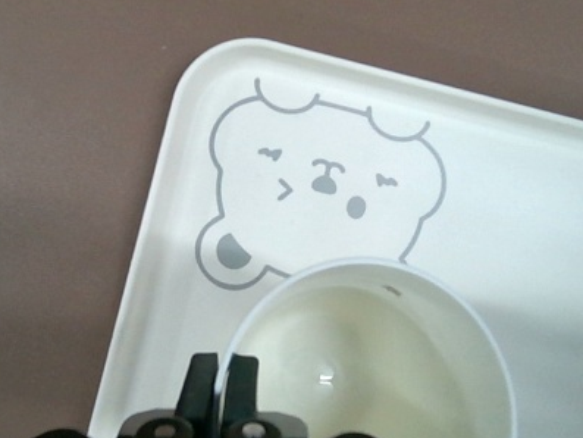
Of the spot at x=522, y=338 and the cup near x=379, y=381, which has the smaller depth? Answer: It looks like the cup near x=379, y=381 is nearer.
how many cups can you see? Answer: just one
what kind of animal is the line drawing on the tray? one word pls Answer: bear
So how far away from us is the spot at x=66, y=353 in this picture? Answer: 233 mm, roughly.
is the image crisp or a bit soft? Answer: a bit soft
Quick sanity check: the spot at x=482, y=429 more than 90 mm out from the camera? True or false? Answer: True
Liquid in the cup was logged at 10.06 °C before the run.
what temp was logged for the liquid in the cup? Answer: 10.06 °C
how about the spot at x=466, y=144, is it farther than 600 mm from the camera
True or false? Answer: False
